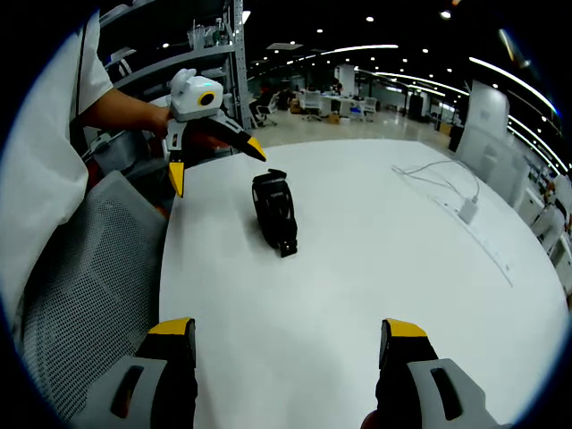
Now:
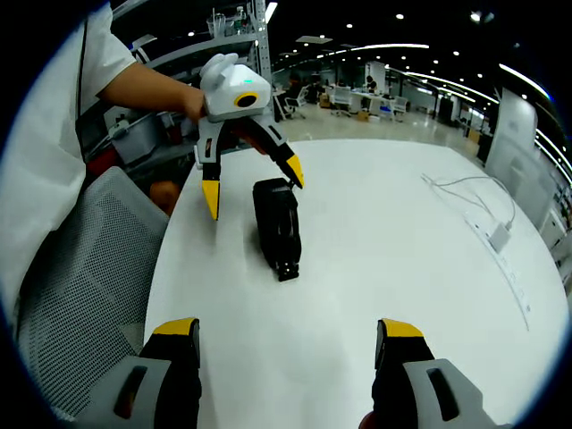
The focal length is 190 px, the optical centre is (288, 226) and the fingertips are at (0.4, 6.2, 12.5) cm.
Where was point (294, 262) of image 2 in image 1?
[292, 240]
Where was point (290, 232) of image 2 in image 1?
[287, 215]
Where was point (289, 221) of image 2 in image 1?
[286, 204]
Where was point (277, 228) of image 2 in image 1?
[279, 210]
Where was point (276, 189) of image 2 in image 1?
[273, 180]
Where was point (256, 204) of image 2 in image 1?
[255, 194]
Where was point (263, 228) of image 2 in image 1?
[262, 214]
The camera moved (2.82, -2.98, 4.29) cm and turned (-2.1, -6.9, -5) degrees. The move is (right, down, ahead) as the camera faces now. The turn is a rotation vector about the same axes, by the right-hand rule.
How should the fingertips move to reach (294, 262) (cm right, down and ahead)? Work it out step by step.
Match in image 1: (292, 240)
Lens distortion: small
With the camera's turn undone = (292, 240) rotated by (2.1, 6.9, 5) degrees = (314, 234)
Parallax in y = 234 - 262 = -28 px
Pixels from centre = 234 - 226 = 8 px
Depth = (focal length * move down - pixels from centre * move ahead) / parallax = (190 * (-2.98) - 8 * 4.29) / (-28) = (-566.2 - 34.32) / (-28) = -600.52 / (-28) = 21.4 cm
Right of the camera = (x - centre x) * depth / focal length = (294 - 288) * 21.4 / 190 = 0.7 cm
Down from the camera = (y - centre y) * depth / focal length = (262 - 226) * 21.4 / 190 = 4.1 cm
Offset = (right, down, depth) - fingertips = (0.7, 4.1, 21.4) - (0.4, 6.2, 12.5) = (0.3, -2.1, 8.9) cm
Is that point where the fingertips would close? no
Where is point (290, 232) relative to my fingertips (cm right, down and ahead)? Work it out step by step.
Match in image 1: (287, 215)
Lens distortion: small
With the camera's turn undone = (287, 215) rotated by (2.1, 6.9, 5) degrees = (311, 209)
Parallax in y = 209 - 232 = -23 px
Pixels from centre = 209 - 226 = -17 px
Depth = (focal length * move down - pixels from centre * move ahead) / parallax = (190 * (-2.98) - (-17) * 4.29) / (-23) = (-566.2 - (-72.93)) / (-23) = -493.27 / (-23) = 21.4 cm
Right of the camera = (x - centre x) * depth / focal length = (290 - 288) * 21.4 / 190 = 0.2 cm
Down from the camera = (y - centre y) * depth / focal length = (232 - 226) * 21.4 / 190 = 0.7 cm
Offset = (right, down, depth) - fingertips = (0.2, 0.7, 21.4) - (0.4, 6.2, 12.5) = (-0.2, -5.5, 8.9) cm
Is that point where the fingertips would close? no
